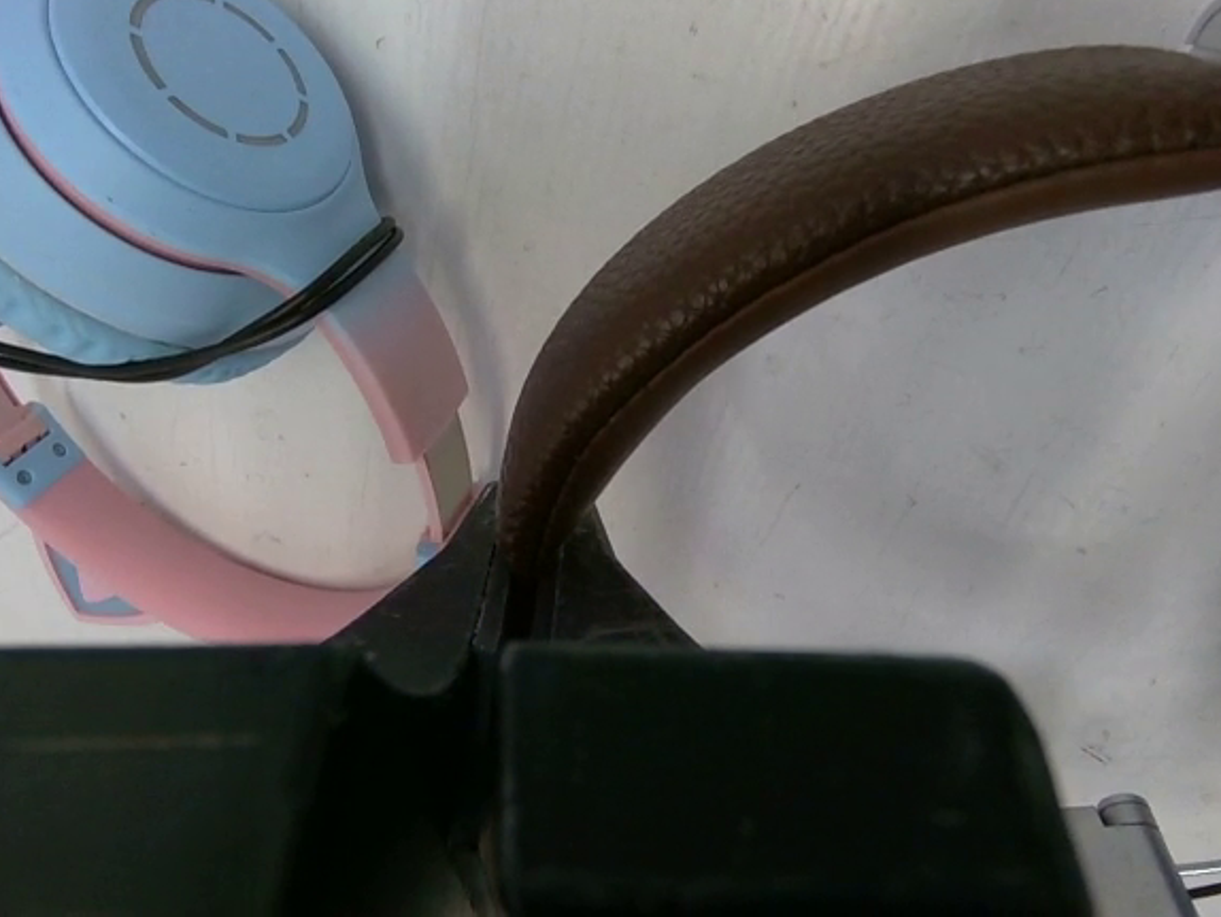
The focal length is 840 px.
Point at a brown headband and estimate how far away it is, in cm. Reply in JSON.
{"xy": [960, 156], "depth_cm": 7.9}
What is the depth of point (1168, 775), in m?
0.190
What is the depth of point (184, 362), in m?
0.161
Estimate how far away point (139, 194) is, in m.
0.137
